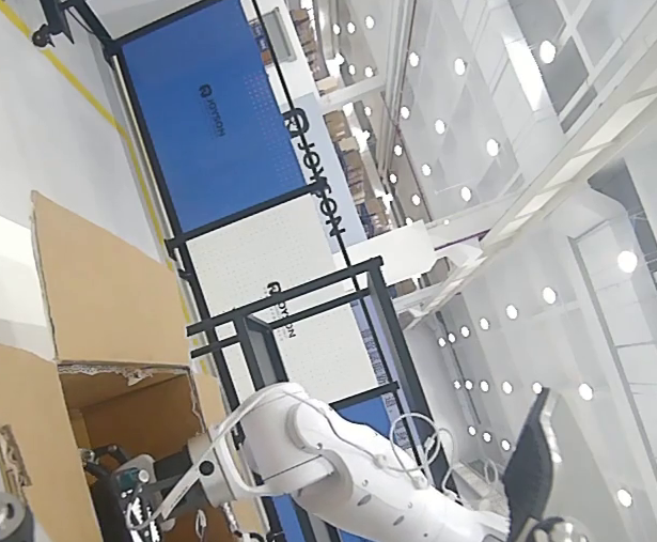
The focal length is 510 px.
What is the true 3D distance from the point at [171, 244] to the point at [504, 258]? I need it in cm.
428.5 centimeters
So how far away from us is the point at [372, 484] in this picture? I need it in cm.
47.1 centimeters
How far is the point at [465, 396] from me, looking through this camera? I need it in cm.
618.0 centimeters
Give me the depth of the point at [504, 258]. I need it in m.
6.387 meters
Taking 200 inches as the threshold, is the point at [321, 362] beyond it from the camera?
no
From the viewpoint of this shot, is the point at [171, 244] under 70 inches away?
no
